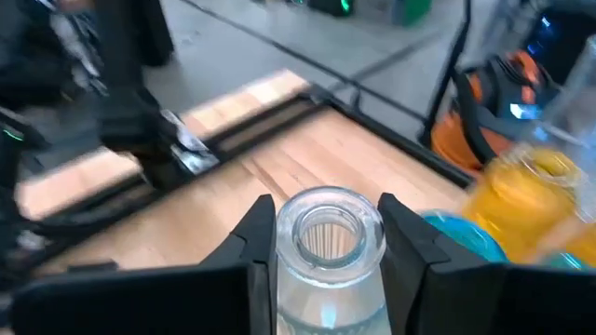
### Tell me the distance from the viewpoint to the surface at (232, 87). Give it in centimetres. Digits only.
236.8

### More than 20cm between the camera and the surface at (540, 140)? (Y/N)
Y

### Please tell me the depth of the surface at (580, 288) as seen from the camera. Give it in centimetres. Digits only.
3.8

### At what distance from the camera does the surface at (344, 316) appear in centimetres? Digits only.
8.9

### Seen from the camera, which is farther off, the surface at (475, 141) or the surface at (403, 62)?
surface at (403, 62)

